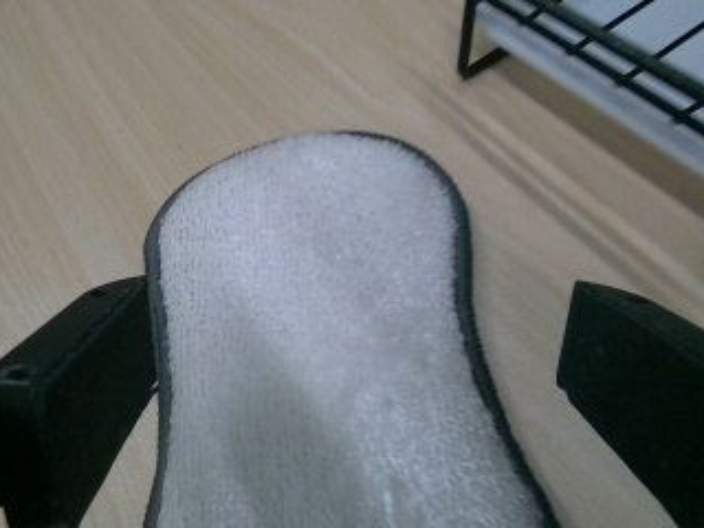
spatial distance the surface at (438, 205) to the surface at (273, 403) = 7.6 centimeters
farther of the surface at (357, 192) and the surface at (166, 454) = the surface at (357, 192)
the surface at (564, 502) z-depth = 12.0 centimeters
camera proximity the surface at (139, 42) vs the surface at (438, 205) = the surface at (438, 205)
